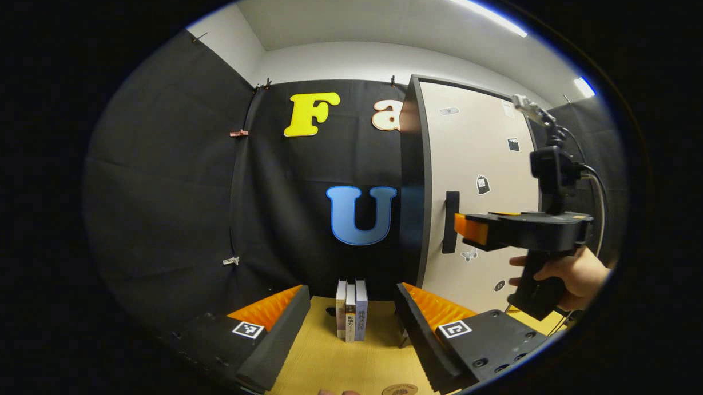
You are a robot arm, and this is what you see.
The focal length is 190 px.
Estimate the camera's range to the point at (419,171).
0.433m
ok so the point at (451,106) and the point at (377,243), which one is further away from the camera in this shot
the point at (377,243)
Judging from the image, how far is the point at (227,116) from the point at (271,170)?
0.418m
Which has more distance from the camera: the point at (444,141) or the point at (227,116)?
the point at (227,116)
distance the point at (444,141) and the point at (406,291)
0.389m
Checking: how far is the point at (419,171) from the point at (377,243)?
0.532m
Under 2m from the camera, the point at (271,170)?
yes
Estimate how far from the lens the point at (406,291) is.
0.129m
